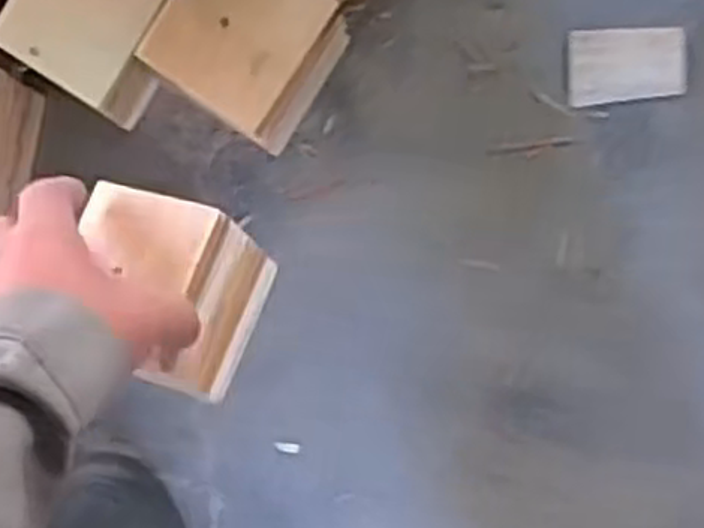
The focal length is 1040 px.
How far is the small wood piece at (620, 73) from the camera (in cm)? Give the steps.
Endpoints: (566, 70), (688, 63)
Actual span ≈ 7.9 cm
Apparent span = sqrt((688 - 566)^2 + (70 - 63)^2) = 122 px
Distance = focal length * actual span / apparent span = 1040 * 7.9 / 122 = 67.3 cm
